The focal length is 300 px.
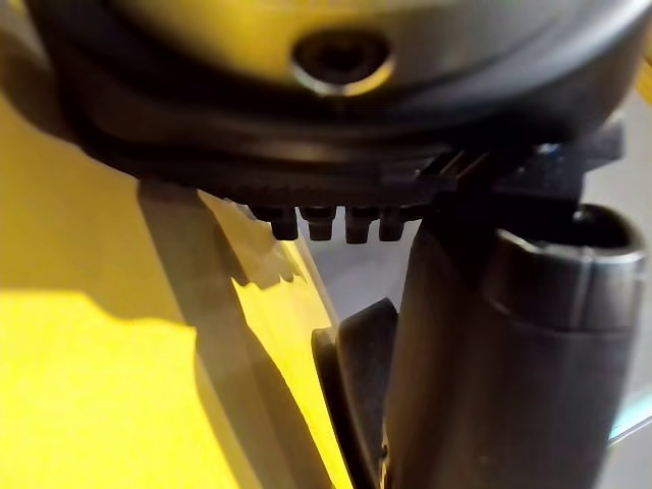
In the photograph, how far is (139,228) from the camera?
64mm

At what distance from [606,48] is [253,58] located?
4.9cm

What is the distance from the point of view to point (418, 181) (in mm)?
63

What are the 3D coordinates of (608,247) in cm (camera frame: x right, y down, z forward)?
(4.6, -0.2, 5.1)

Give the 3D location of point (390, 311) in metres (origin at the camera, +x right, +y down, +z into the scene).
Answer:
(0.018, 0.018, 0.109)

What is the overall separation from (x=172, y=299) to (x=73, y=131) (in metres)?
0.036

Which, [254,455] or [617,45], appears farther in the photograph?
[254,455]

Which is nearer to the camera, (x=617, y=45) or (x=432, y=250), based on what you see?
(x=617, y=45)

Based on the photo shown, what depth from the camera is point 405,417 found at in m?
0.071

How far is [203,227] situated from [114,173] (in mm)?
25

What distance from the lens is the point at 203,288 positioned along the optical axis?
7.7 cm

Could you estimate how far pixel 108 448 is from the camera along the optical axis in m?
0.045

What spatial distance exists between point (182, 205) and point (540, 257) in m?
0.081

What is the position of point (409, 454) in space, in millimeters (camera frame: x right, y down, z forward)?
(16, 45, 70)

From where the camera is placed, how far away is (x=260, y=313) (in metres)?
0.103

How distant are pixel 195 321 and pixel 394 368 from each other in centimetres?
5.0

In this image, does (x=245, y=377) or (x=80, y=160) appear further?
(x=245, y=377)

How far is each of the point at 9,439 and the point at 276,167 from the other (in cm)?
5.6

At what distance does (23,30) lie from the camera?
4.5cm

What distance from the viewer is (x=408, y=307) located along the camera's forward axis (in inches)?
2.79

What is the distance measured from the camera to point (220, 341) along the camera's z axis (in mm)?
77
